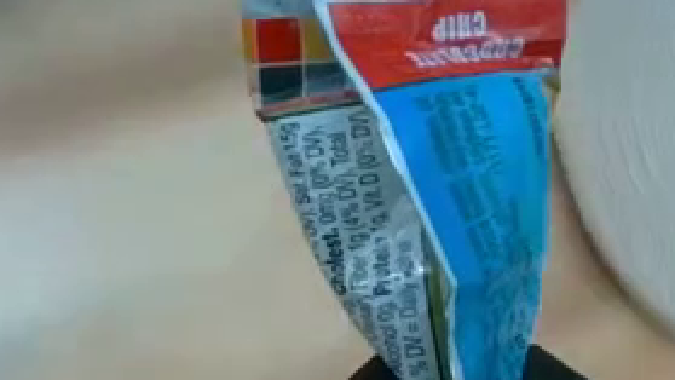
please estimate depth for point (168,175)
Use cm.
25.9

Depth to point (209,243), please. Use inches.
10.1

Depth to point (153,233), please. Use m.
0.252

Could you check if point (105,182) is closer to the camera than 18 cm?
no

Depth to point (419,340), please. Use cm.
8.8

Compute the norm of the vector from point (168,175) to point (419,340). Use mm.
183

